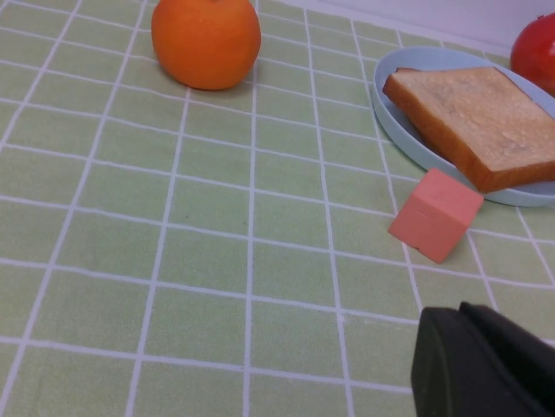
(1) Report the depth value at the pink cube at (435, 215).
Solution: 11.4 inches
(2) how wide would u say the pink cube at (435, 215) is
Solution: 1.4 inches
